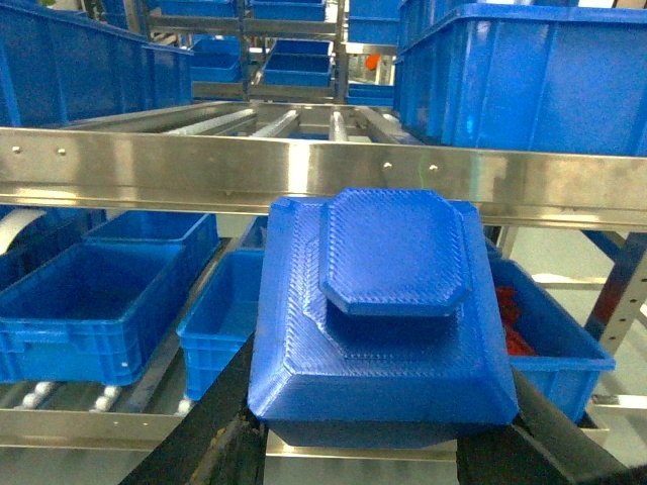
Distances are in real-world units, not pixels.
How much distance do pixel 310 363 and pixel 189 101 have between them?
140.7 cm

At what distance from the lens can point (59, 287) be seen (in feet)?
3.554

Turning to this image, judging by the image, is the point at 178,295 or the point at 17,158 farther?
the point at 178,295

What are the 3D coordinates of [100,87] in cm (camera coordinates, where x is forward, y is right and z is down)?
(74.1, -42.0, -30.1)

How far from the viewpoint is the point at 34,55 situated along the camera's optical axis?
1.856 feet

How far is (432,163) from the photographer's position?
1.667 feet

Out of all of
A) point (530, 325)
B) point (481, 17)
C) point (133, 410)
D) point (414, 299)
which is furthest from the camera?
point (530, 325)

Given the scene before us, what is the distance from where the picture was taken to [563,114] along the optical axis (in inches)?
19.41

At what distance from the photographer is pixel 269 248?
75mm

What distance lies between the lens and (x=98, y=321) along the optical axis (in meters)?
0.803

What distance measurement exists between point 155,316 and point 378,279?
1.020 meters

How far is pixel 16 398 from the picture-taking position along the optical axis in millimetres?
911

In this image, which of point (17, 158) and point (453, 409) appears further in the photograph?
point (17, 158)

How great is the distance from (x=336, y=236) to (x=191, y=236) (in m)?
1.277

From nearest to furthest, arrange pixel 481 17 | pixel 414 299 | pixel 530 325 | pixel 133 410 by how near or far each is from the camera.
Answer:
pixel 414 299 → pixel 481 17 → pixel 133 410 → pixel 530 325

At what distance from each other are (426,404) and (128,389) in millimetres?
1001

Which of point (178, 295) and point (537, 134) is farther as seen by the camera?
point (178, 295)

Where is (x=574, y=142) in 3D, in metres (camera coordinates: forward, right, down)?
(0.509, 0.305, -0.138)

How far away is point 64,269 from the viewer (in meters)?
1.100

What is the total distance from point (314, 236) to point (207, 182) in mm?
480

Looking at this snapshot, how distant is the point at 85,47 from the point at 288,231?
0.808 meters

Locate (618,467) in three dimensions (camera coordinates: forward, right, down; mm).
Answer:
(55, 39, 29)

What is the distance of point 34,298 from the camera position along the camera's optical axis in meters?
0.989
